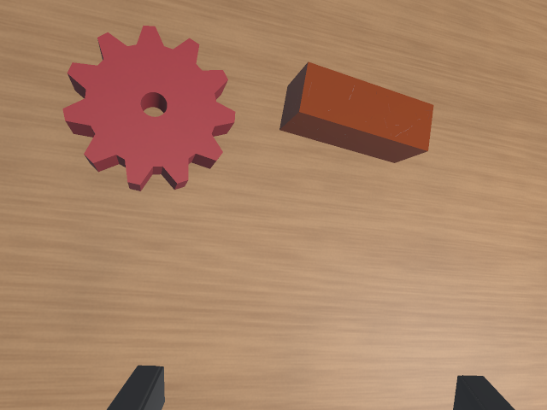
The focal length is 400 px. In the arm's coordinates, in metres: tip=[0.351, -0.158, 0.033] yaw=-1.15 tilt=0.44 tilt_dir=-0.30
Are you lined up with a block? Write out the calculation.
Block: pixel (355, 114)
Spot straight below the gripper: (258, 344)
Offset right in the image ≈ 0.027 m
Offset up in the image ≈ 0.081 m
Image right, in the arm's axes = (cos(yaw), sin(yaw)) = (cos(-1.15), sin(-1.15)) = (0.408, -0.913)
Image up, in the arm's axes = (-sin(yaw), cos(yaw)) = (0.913, 0.408)
Move = offset right × image right + offset up × image up = 0.027 × (0.408, -0.913) + 0.081 × (0.913, 0.408) = (0.085, 0.008) m
Goal = tip + move = (0.351, -0.158) + (0.085, 0.008) = (0.436, -0.150) m
Distance to move = √(0.085² + 0.008²) = 0.085 m
Lined up (within 0.02 m)? 0.085 ≥ 0.02, so no
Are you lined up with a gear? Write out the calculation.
Gear: pixel (149, 87)
Spot straight below the gripper: (258, 344)
Offset right in the image ≈ -0.043 m
Offset up in the image ≈ 0.083 m
Image right, in the arm's axes = (cos(yaw), sin(yaw)) = (cos(-1.15), sin(-1.15)) = (0.408, -0.913)
Image up, in the arm's axes = (-sin(yaw), cos(yaw)) = (0.913, 0.408)
Move = offset right × image right + offset up × image up = -0.043 × (0.408, -0.913) + 0.083 × (0.913, 0.408) = (0.058, 0.073) m
Goal = tip + move = (0.351, -0.158) + (0.058, 0.073) = (0.409, -0.085) m
Distance to move = √(0.058² + 0.073²) = 0.093 m
Lined up (within 0.02 m)? 0.093 ≥ 0.02, so no
